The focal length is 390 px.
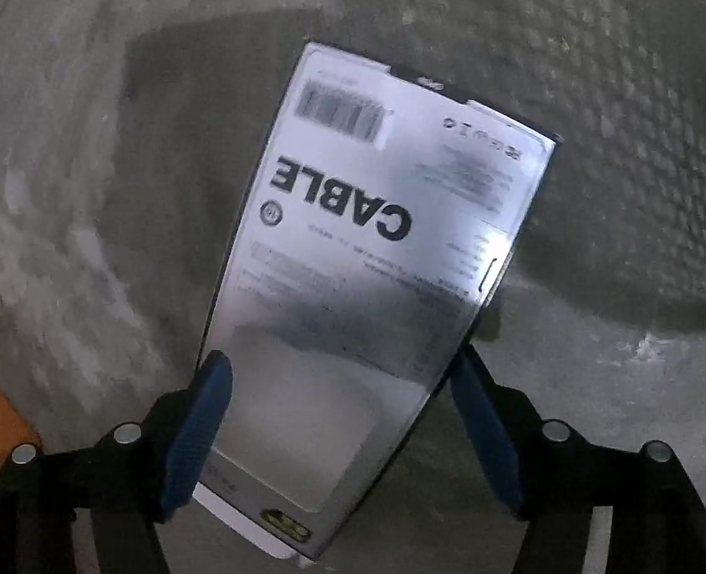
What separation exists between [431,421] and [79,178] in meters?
0.218

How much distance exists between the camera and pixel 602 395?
0.130 metres

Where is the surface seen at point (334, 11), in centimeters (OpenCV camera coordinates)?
(-0.6, -10.3, 12.1)

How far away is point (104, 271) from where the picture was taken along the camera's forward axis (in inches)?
7.16

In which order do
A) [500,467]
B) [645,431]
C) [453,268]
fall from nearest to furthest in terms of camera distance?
[500,467], [453,268], [645,431]

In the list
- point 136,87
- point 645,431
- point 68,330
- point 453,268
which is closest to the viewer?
point 453,268

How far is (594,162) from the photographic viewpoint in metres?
0.112

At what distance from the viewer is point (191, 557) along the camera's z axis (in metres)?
0.239

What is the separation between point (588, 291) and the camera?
0.123m

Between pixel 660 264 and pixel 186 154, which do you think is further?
pixel 186 154

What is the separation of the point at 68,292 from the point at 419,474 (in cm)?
22.3

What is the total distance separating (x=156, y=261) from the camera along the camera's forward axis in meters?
0.169

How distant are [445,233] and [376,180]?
2.3cm

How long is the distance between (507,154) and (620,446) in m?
0.139

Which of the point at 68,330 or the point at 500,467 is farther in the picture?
the point at 68,330

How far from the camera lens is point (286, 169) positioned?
105 mm

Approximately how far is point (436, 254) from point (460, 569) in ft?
0.612

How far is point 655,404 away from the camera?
0.124 meters

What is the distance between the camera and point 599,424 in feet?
0.436

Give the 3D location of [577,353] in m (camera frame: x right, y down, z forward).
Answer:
(0.085, 0.026, 0.129)

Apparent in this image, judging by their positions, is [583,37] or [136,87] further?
[136,87]

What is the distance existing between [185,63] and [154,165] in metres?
0.049

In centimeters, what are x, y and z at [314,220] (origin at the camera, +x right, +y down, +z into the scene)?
(-1.1, -1.8, 10.6)
